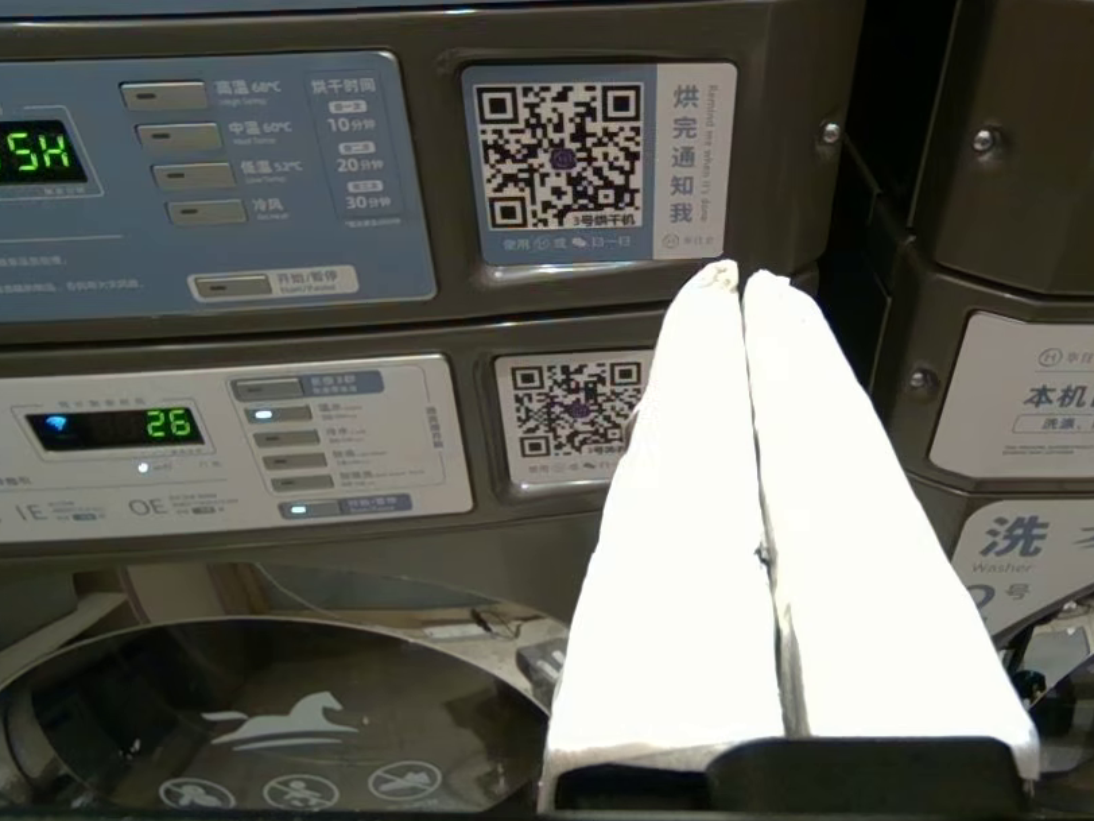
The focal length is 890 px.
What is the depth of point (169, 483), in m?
0.421
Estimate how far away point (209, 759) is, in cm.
61.4
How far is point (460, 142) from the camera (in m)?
0.328
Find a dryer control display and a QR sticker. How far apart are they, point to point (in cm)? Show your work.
Dryer control display: at (86, 457), depth ≈ 40.9 cm
QR sticker: at (559, 130), depth ≈ 33.1 cm
Difference in the image plane ≈ 26.3 cm
Depth difference = 40.9 - 33.1 = 7.8 cm
Distance = √(difference in the image plane² + depth difference²) = √(26.3² + 7.8²) = 27.4 cm
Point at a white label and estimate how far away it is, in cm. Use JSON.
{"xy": [1081, 399], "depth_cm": 44.2}
